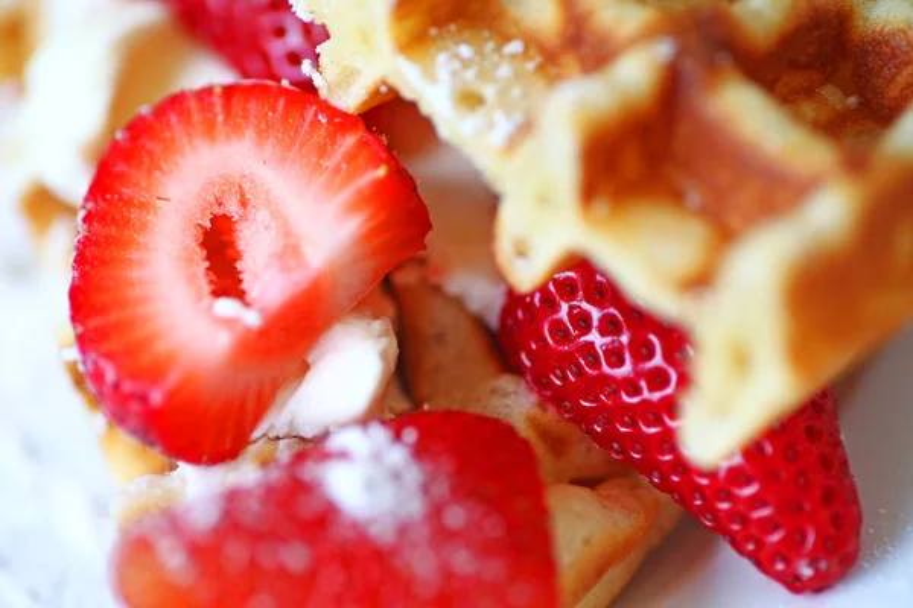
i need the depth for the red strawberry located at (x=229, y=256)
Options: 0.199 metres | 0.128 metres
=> 0.128 metres
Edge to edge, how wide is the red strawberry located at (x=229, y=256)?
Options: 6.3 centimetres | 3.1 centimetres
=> 3.1 centimetres
